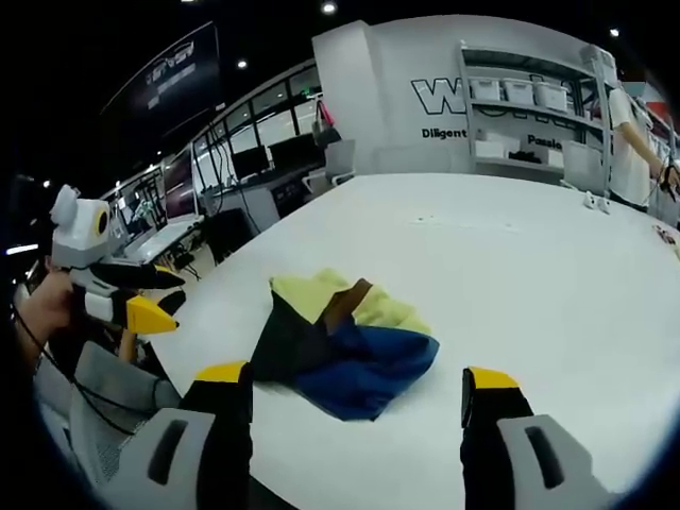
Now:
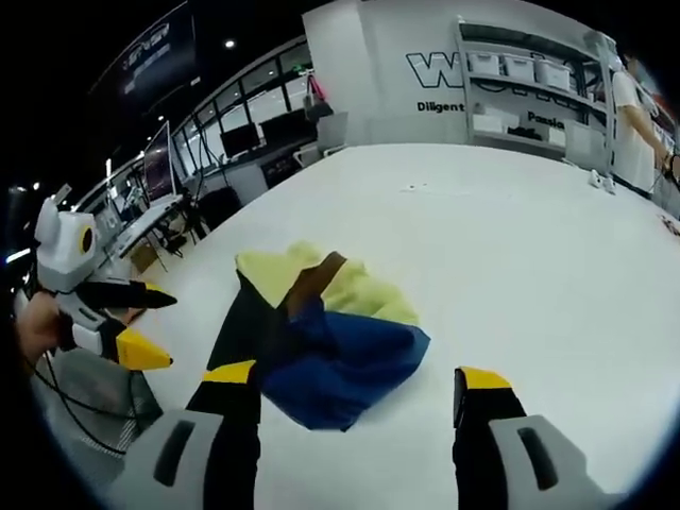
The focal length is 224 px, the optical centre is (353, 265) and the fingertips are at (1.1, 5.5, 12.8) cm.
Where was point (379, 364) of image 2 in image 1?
[401, 364]
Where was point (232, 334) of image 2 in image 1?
[268, 345]
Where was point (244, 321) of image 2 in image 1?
[280, 334]
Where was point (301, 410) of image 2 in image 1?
[336, 405]
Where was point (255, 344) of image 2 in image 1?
[292, 353]
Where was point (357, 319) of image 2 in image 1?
[383, 330]
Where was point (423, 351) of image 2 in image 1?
[434, 353]
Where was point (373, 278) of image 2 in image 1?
[394, 300]
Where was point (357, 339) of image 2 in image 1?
[384, 345]
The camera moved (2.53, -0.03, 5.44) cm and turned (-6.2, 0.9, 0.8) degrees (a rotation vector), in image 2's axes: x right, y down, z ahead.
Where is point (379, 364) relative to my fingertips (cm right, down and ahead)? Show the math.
In image 1: (401, 364)
Lens distortion: too large to triangulate
Depth ≈ 14.0 cm
Right of the camera ≈ 1.7 cm
Down from the camera ≈ 6.7 cm
From the fingertips = (right, down, depth) − fingertips = (1.7, 6.7, 14.0) − (1.1, 5.5, 12.8) = (0.6, 1.2, 1.2) cm
Would closing now pinch that exact spot? maybe
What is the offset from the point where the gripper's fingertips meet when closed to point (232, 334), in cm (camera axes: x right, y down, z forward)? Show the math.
In image 1: (268, 345)
Lens distortion: too large to triangulate
Depth ≈ 21.7 cm
Right of the camera ≈ -13.7 cm
Down from the camera ≈ 7.7 cm
From the fingertips = (right, down, depth) − fingertips = (-13.7, 7.7, 21.7) − (1.1, 5.5, 12.8) = (-14.8, 2.2, 8.9) cm
Would closing now pinch that exact spot? no
